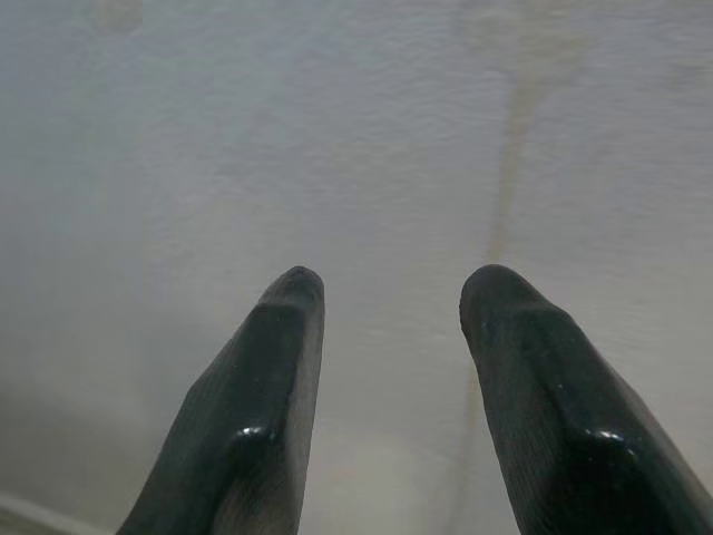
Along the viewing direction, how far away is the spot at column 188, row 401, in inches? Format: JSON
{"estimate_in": 2.4}
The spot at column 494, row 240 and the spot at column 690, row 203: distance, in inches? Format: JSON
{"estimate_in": 3.8}
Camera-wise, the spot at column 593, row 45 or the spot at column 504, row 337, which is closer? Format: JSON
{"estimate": "spot at column 504, row 337"}
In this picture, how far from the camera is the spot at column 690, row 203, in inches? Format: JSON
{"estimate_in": 8.8}
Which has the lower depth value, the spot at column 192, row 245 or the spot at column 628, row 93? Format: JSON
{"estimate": "spot at column 628, row 93"}
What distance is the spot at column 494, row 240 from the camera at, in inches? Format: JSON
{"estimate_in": 10.3}
